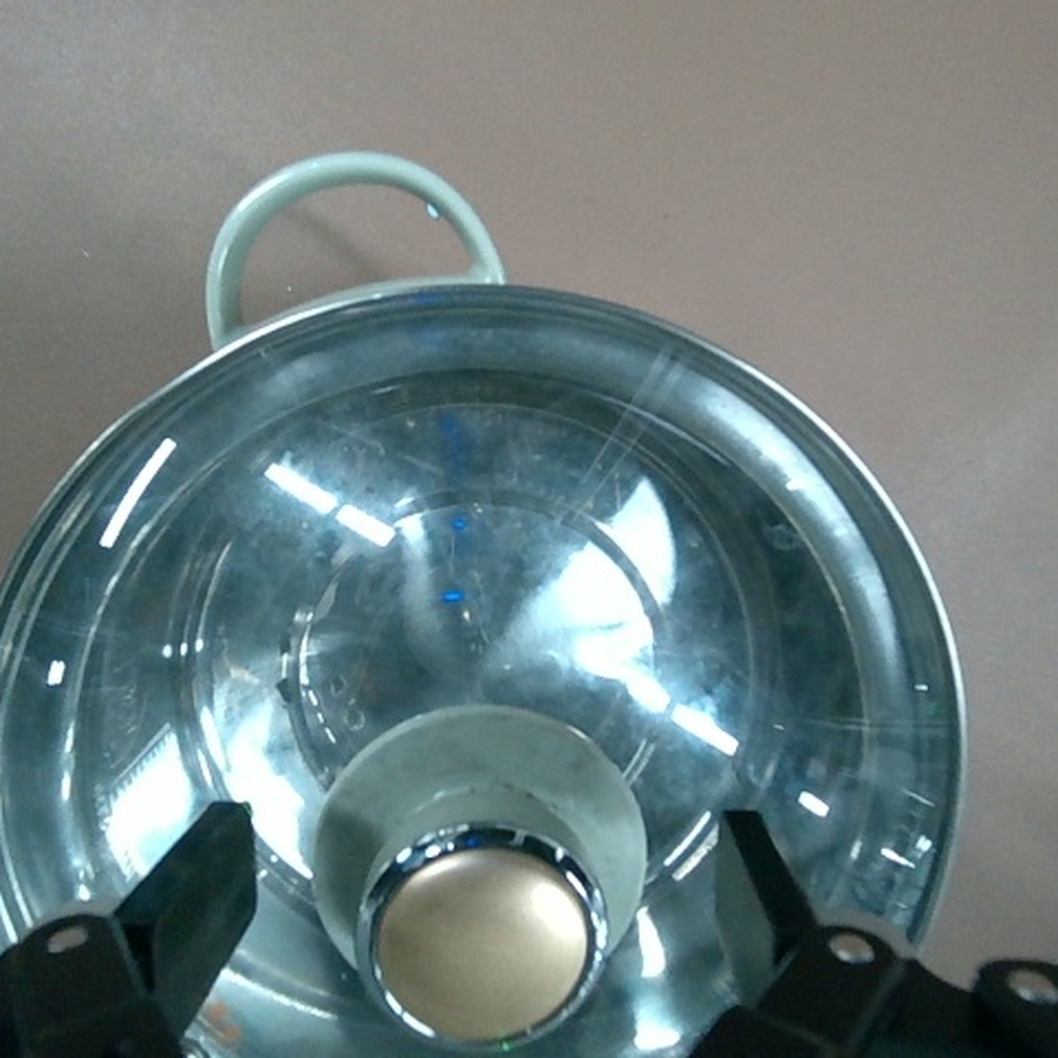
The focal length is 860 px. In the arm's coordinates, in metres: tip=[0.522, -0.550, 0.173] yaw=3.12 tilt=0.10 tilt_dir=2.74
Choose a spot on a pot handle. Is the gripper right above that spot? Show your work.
Pot handle: pixel (276, 192)
Going straight down, the gripper lands at: (486, 861)
Error right in the image ≈ -0.043 m
Error up in the image ≈ 0.136 m
Image right, in the arm's axes = (cos(yaw), sin(yaw)) = (cos(3.12), sin(3.12)) = (-1.000, 0.022)
Image up, in the arm's axes = (-sin(yaw), cos(yaw)) = (-0.022, -1.000)
Move = error right · image right + error up · image up = -0.043 · (-1.000, 0.022) + 0.136 · (-0.022, -1.000) = (0.040, -0.137) m
Goal = tip + move = (0.522, -0.550) + (0.040, -0.137) = (0.562, -0.687) m
Length of the move = √(0.040² + (-0.137)²) = 0.143 m
Lined up (within 0.02 m)? 0.143 ≥ 0.02, so no
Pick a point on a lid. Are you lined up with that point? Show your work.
Lid: pixel (433, 497)
Going straight down, the gripper lands at: (486, 861)
Error right in the image ≈ -0.011 m
Error up in the image ≈ 0.065 m
Image right, in the arm's axes = (cos(yaw), sin(yaw)) = (cos(3.12), sin(3.12)) = (-1.000, 0.022)
Image up, in the arm's axes = (-sin(yaw), cos(yaw)) = (-0.022, -1.000)
Move = error right · image right + error up · image up = -0.011 · (-1.000, 0.022) + 0.065 · (-0.022, -1.000) = (0.010, -0.065) m
Goal = tip + move = (0.522, -0.550) + (0.010, -0.065) = (0.532, -0.615) m
Length of the move = √(0.010² + (-0.065)²) = 0.066 m
Lined up (within 0.02 m)? 0.066 ≥ 0.02, so no
